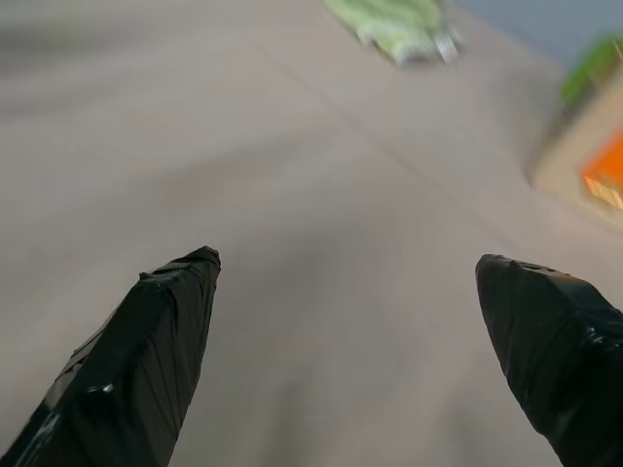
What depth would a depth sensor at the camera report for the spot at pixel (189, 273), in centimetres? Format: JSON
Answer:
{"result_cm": 8.3}
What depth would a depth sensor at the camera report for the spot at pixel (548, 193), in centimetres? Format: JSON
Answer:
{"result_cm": 32.4}
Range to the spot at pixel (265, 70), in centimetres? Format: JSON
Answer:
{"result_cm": 35.8}
